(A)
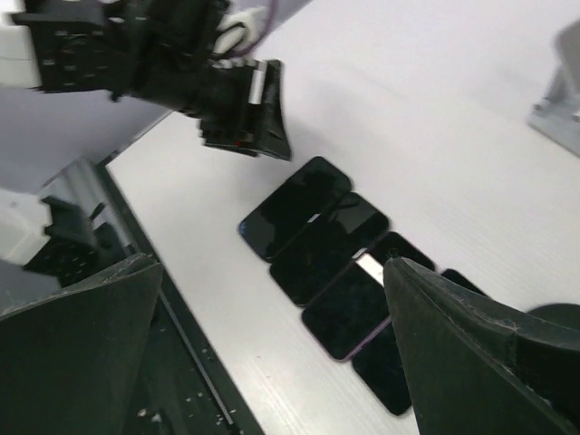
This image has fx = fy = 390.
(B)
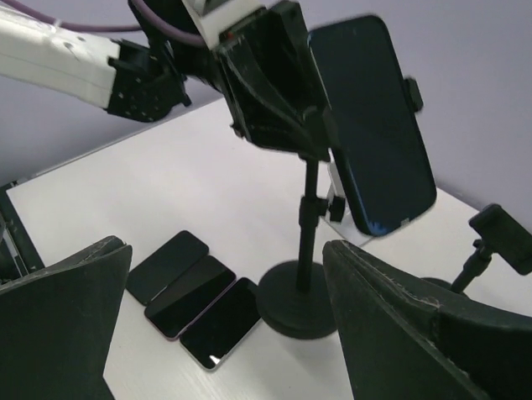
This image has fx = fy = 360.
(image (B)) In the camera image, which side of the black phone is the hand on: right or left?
left
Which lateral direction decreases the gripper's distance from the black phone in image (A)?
right
